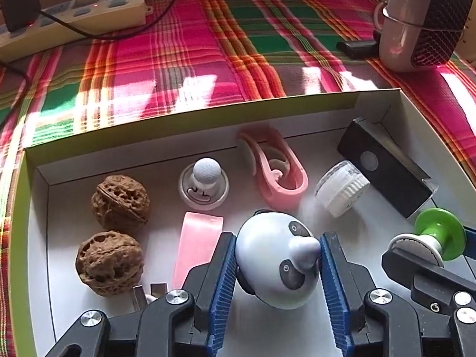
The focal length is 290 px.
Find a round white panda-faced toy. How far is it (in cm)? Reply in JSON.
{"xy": [278, 262], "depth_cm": 10.8}
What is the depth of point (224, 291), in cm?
8.8
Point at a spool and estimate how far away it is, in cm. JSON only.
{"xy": [433, 237], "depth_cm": 12.7}
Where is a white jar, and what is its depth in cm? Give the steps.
Pixel: (340, 183)
Opposite edges: (321, 207), (358, 170)
Span in pixels = √((358 − 321)² + (207 − 170)²) = 52 px
True span ≈ 2.7 cm
Distance from the camera = focal length × true span ÷ span in pixels = 290 × 2.7 ÷ 52 = 15.1 cm
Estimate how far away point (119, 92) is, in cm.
19.2
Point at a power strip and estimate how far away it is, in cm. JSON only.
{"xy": [57, 25], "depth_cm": 21.2}
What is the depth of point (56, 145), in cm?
11.9
